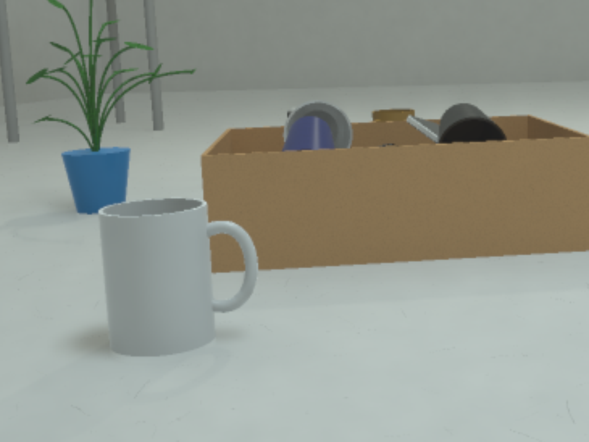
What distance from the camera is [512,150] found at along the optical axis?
95.9cm

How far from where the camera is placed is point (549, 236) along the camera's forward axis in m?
0.975

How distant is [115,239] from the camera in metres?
0.729

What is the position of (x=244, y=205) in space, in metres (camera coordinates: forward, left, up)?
(0.975, 0.049, 0.016)

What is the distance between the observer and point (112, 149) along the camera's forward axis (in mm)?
1420

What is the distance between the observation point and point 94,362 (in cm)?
73.5

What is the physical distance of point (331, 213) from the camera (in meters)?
0.975

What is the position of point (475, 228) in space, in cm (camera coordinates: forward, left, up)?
(97.5, -18.6, -0.8)

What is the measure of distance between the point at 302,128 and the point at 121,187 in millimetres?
454

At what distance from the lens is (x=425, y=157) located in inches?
37.88

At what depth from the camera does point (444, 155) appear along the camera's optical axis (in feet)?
3.154

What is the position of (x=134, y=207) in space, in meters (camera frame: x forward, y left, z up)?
(0.790, 0.127, 0.011)

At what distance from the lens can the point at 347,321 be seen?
78.9 cm
